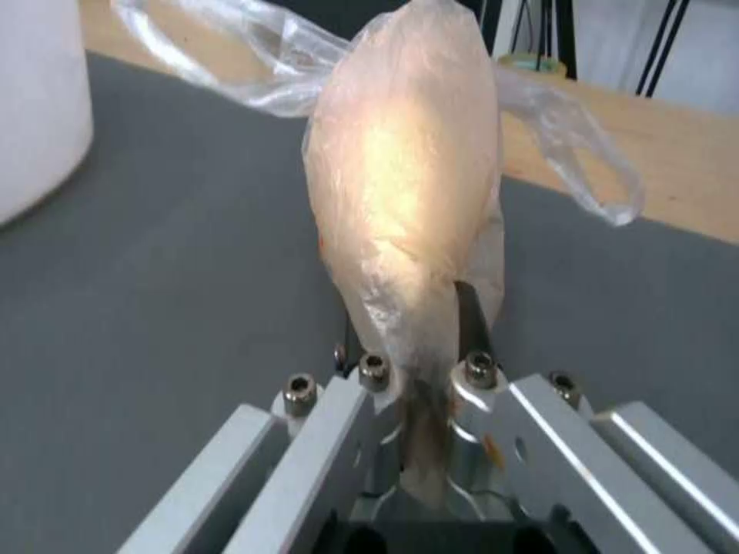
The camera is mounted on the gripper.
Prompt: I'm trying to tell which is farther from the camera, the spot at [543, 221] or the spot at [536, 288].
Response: spot at [543, 221]

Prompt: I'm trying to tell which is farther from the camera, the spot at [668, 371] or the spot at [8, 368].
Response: spot at [668, 371]

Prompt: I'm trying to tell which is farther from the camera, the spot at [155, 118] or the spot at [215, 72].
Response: spot at [215, 72]

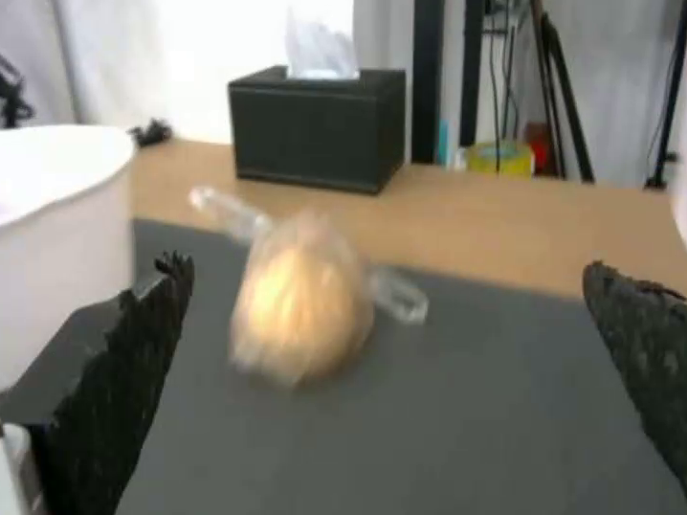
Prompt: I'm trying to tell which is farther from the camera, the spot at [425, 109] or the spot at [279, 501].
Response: spot at [425, 109]

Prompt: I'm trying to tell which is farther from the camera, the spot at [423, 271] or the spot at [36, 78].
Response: spot at [36, 78]

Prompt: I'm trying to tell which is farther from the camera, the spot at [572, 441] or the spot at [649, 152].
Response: spot at [649, 152]

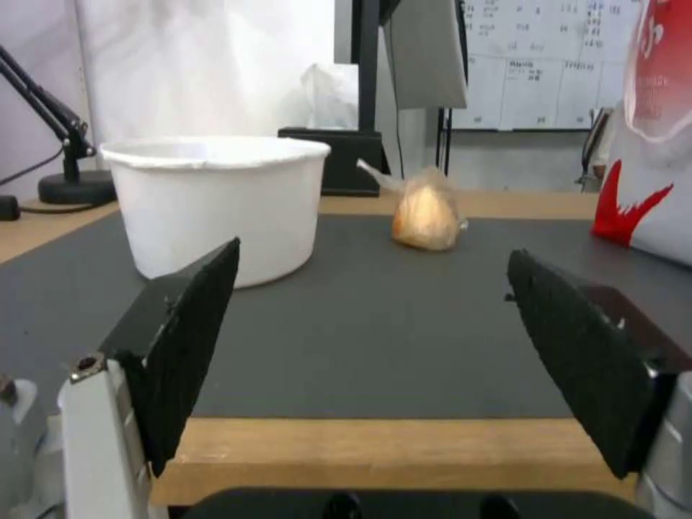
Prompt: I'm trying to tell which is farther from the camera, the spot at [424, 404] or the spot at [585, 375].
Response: spot at [424, 404]

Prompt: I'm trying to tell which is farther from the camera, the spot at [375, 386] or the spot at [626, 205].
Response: spot at [626, 205]

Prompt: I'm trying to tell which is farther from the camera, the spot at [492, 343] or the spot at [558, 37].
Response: spot at [558, 37]

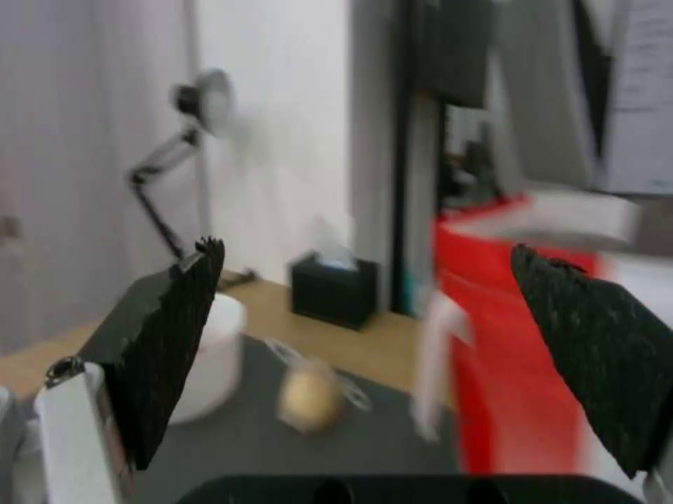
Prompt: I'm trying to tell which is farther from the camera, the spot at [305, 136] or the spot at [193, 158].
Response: spot at [193, 158]

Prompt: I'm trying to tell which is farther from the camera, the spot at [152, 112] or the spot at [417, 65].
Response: spot at [152, 112]

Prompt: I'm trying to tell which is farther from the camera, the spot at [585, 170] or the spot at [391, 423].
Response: spot at [585, 170]

